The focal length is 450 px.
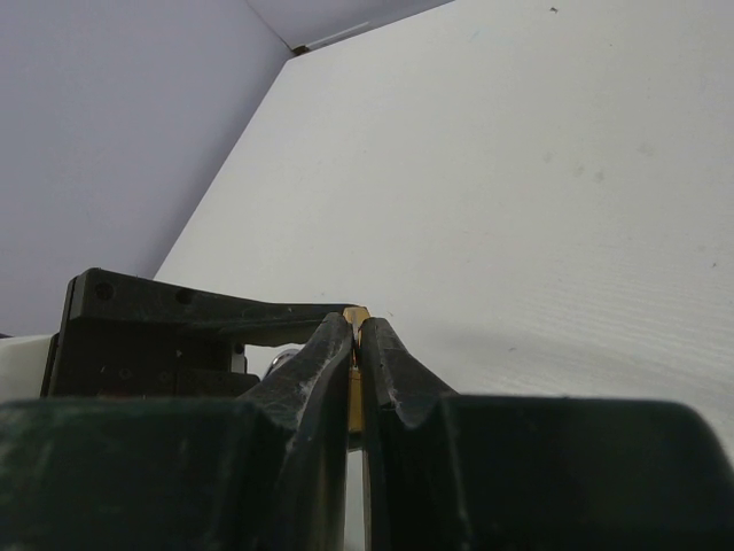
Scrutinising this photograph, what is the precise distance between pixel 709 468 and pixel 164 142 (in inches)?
32.29

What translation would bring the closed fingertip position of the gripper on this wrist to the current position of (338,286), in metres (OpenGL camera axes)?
(-0.021, 0.005, -0.269)

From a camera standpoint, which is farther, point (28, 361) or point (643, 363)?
point (643, 363)

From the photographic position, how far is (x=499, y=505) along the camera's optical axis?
34 mm

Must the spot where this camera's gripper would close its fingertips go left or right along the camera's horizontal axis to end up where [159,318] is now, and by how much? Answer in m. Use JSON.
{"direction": "left", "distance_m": 0.086}

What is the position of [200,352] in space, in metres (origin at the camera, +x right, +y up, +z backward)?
(-0.083, -0.041, -0.228)

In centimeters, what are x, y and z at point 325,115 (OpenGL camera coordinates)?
(-5.3, 21.4, -61.6)

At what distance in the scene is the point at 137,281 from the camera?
196mm

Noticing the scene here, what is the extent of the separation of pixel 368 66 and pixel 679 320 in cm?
50.7

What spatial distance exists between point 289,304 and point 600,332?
17.7 cm

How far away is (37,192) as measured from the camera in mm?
632

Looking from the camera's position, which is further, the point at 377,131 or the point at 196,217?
the point at 196,217

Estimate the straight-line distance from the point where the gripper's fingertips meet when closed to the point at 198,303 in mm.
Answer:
89

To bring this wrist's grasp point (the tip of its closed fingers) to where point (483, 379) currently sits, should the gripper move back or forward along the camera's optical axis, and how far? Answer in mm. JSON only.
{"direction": "forward", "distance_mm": 136}

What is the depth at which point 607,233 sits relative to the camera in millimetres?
281

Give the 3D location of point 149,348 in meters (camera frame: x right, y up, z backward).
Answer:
(-0.099, -0.035, -0.207)

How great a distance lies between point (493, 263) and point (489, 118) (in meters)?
0.154

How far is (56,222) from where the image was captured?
0.654m

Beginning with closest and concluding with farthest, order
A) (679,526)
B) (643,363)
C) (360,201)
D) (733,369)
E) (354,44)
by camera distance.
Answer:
(679,526), (733,369), (643,363), (360,201), (354,44)

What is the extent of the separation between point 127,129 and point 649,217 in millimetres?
716

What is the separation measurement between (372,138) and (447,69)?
4.27 inches

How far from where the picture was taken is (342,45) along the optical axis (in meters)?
0.703

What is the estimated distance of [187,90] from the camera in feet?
2.451

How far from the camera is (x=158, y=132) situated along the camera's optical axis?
28.69 inches

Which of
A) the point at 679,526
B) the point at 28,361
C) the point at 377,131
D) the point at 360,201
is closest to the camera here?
the point at 679,526

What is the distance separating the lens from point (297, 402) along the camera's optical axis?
79 millimetres

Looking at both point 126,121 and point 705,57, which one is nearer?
point 705,57
